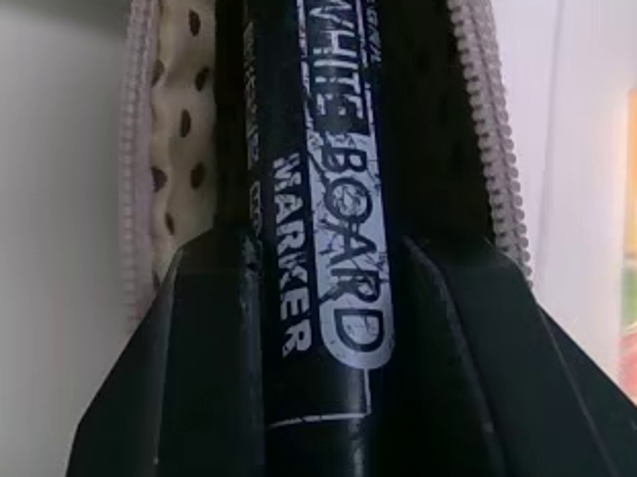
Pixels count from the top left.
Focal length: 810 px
Give the depth of the red marker @ <322, 226> relative to the camera. -> The z-distance from the camera to the red marker @ <322, 226> is 87 mm.
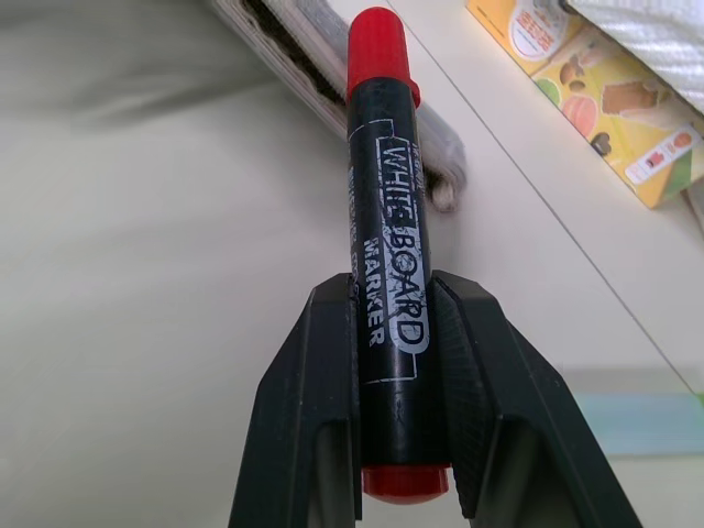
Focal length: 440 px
Give the depth of the red marker @ <387, 275> relative to the camera. -> The z-distance from the camera to the red marker @ <387, 275> is 86 mm.
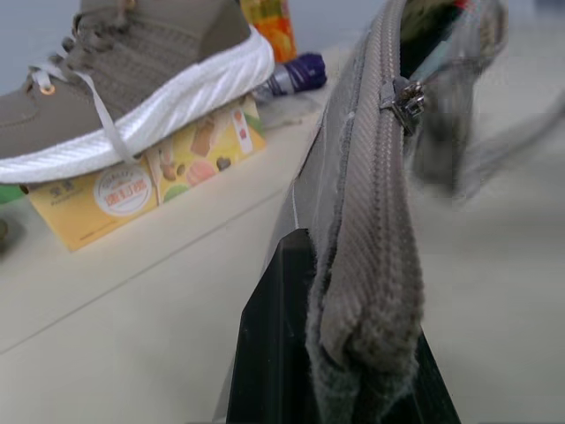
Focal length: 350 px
Give the depth of point <186, 105> relative to the camera. -> The z-distance from the camera to point <186, 105> is 287 mm.
